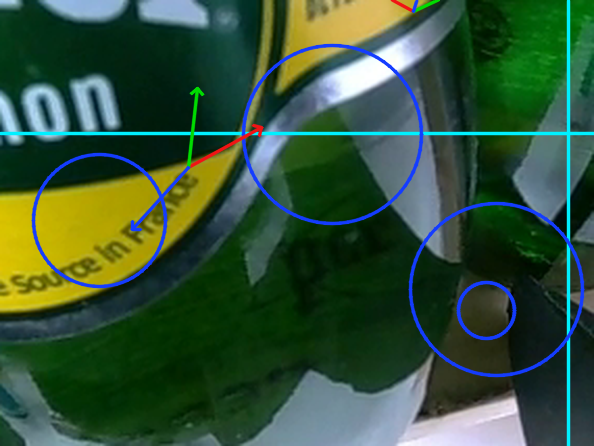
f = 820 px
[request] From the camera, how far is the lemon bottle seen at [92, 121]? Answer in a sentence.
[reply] It's about 6.0 centimetres away.
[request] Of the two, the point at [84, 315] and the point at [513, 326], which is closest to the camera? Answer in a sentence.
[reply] The point at [84, 315] is the nearer one.
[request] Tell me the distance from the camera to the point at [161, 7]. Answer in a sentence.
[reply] It's 5.7 centimetres away.
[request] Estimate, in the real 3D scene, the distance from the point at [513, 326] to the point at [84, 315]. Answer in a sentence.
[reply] That's roughly 9.4 centimetres.
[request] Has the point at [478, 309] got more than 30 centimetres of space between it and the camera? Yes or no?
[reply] no
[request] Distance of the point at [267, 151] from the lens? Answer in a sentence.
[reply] The point at [267, 151] sits about 6.9 centimetres away.
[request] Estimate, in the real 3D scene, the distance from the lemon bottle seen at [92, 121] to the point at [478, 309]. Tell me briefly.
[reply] Around 11.0 centimetres.
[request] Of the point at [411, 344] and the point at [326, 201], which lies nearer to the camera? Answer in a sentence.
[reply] The point at [326, 201] is closer.
